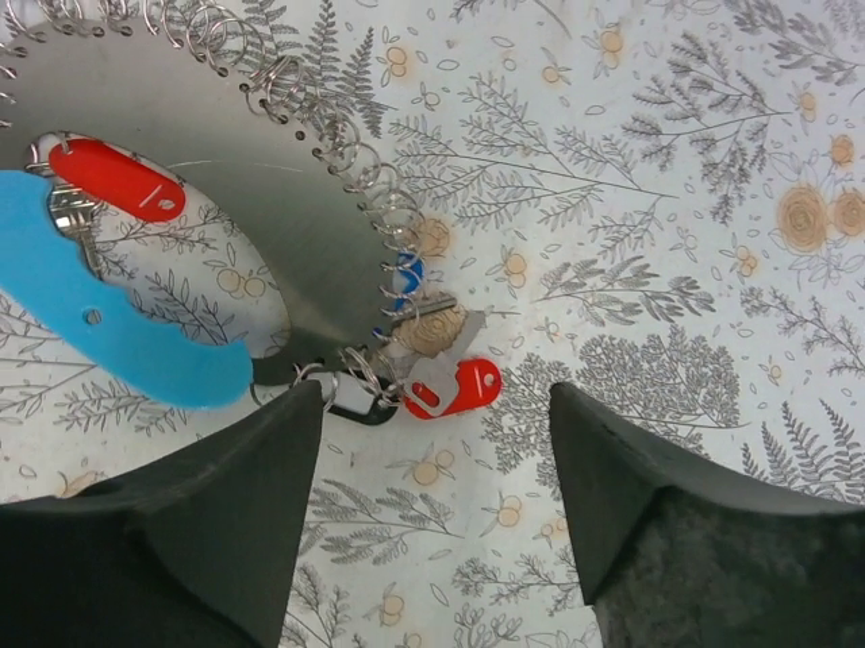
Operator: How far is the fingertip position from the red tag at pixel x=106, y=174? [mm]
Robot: Approximately 156 mm.
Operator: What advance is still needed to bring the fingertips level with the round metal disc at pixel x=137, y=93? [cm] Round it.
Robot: Approximately 12 cm.
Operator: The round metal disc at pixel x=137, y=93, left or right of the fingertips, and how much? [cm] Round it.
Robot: Left: 12 cm.
